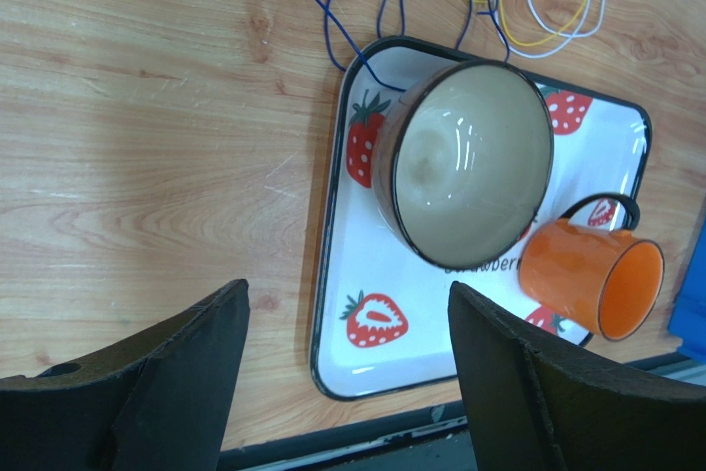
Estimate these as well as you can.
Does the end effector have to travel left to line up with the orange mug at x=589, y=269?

no

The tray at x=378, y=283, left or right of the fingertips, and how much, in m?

right by 0.021 m

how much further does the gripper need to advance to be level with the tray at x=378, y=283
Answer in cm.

approx. 10.4 cm

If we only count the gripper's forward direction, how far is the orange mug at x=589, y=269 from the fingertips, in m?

approx. 0.122 m

